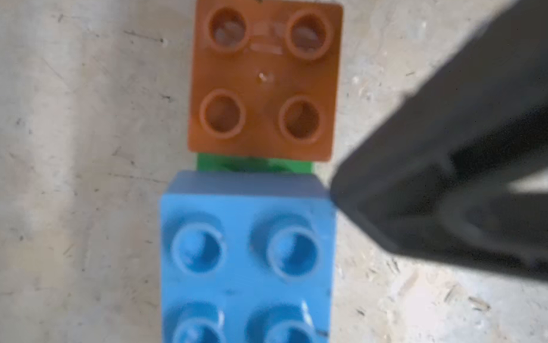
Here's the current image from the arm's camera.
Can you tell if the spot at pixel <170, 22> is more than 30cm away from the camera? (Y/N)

N

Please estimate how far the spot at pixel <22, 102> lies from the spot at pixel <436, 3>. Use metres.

0.144

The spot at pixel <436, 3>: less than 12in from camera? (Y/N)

Y

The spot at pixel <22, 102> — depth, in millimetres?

127

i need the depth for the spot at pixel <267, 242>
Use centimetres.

6.4

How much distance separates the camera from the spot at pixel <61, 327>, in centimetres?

13.8

